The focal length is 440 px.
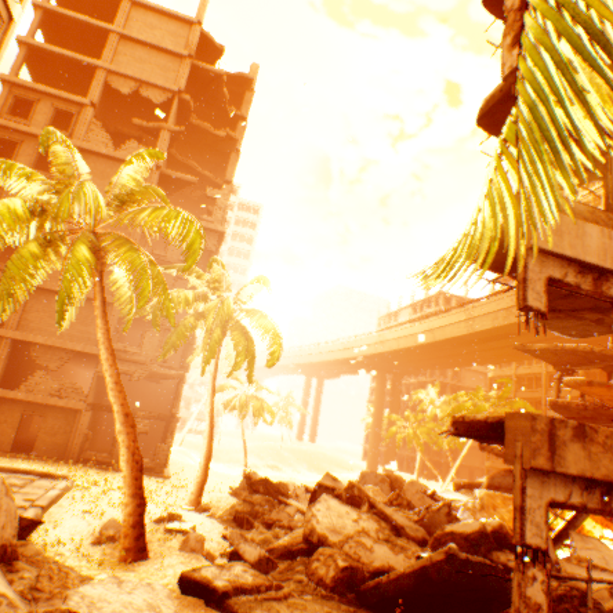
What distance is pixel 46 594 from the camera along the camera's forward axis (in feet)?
21.6

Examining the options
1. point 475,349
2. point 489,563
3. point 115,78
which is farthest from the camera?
point 475,349

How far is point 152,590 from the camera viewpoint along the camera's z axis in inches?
260

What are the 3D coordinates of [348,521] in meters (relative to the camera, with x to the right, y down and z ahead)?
(1.01, 5.28, 11.16)

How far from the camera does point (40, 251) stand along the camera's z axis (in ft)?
37.7

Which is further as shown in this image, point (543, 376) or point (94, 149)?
point (543, 376)

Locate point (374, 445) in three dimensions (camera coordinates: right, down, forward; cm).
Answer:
(994, 2041, 6674)

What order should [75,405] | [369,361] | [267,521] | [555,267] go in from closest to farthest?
[555,267] < [267,521] < [75,405] < [369,361]

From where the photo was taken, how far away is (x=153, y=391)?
3506 centimetres

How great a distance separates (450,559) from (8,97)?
33.6 meters

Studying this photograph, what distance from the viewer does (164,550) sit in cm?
1033

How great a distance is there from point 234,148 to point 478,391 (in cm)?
3311

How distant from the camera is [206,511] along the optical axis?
14541 mm

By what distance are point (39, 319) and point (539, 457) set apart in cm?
2639

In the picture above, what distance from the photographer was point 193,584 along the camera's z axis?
26.1 feet

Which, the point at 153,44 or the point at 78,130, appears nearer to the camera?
the point at 78,130

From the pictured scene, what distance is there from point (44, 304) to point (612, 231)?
1057 inches

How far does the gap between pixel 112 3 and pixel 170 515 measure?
1378 inches

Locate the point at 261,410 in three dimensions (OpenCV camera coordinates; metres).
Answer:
(-3.78, 8.45, 36.37)

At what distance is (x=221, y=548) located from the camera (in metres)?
10.9

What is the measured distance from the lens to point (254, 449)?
65605 millimetres

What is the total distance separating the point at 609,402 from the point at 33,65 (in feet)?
129

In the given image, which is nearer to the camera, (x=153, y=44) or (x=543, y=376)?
(x=153, y=44)
